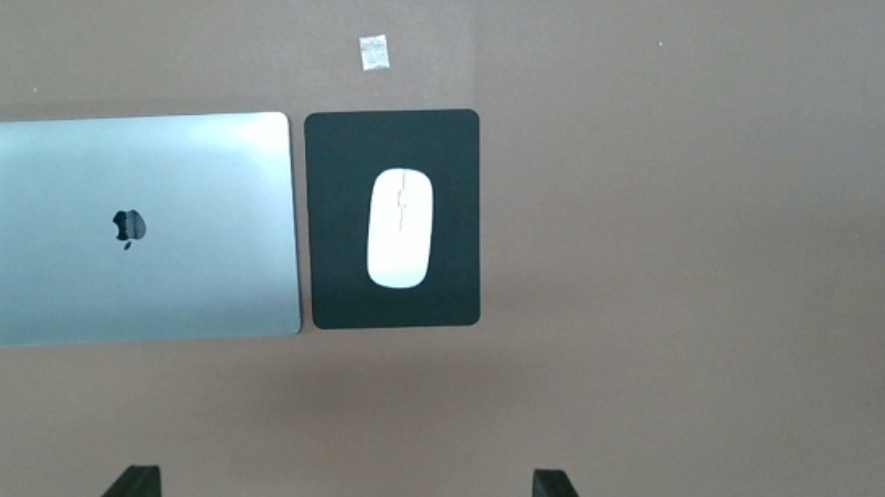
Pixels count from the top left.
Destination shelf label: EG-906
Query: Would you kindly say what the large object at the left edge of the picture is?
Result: It is a closed laptop with an Apple logo on its lid.
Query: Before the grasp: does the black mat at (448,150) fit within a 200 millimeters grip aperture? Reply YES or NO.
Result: YES
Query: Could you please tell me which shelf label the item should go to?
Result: Shelf label EG-906
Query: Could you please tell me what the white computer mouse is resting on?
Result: The white mouse is resting on a dark rectangular mouse pad.
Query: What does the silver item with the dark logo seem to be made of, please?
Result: Metal, likely aluminium
